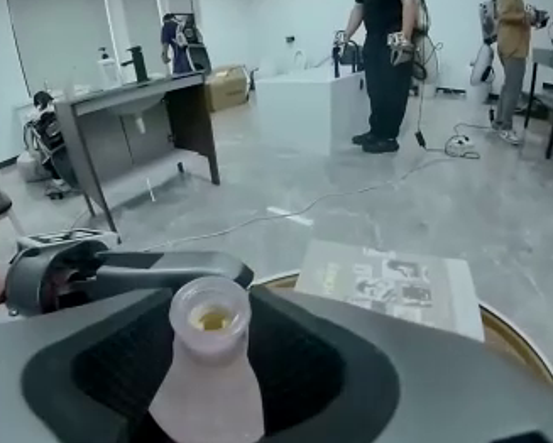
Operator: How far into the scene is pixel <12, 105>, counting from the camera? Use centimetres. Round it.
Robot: 205 cm
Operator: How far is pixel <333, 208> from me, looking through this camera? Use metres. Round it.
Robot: 1.47 m
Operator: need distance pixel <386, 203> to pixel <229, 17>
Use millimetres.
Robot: 5604 mm
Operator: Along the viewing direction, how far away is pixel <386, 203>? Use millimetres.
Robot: 1487 mm
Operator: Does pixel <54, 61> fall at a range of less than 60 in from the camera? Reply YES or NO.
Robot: NO
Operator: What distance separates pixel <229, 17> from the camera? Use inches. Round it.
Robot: 177 in
